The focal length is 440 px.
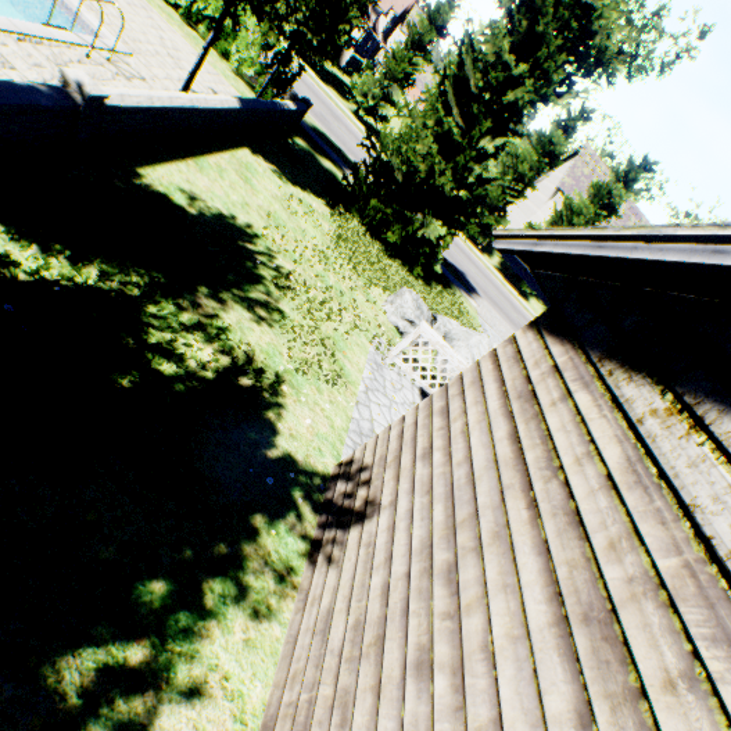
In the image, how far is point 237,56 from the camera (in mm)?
15700

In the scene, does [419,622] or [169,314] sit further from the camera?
[169,314]

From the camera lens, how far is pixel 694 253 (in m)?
2.82

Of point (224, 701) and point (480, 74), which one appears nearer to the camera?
point (224, 701)

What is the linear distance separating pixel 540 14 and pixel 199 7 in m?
11.8

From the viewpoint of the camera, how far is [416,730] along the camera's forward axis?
2.47 metres

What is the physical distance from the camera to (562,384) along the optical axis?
3.74 m

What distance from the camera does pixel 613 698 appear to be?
6.34ft

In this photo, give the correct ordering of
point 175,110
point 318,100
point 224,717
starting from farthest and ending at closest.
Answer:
point 318,100 → point 175,110 → point 224,717

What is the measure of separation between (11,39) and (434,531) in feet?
32.4

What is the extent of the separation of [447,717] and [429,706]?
155 millimetres

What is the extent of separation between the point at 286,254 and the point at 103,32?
6550mm

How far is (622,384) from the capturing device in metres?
3.25

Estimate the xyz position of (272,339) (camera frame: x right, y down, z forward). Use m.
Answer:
(-1.55, -0.41, 7.23)

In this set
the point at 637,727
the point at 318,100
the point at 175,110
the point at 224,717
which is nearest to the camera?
the point at 637,727

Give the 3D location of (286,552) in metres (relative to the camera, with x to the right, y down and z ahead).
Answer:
(-0.89, 2.08, 4.76)

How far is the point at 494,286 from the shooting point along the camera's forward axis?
30208 mm

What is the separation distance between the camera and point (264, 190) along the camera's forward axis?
11.1 m

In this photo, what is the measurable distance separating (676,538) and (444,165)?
46.1 ft

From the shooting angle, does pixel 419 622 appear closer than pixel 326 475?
Yes

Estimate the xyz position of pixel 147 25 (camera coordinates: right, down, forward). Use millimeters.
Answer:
(-6125, -9436, 12519)

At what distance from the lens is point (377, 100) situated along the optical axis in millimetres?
31017

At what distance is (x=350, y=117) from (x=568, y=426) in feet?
104
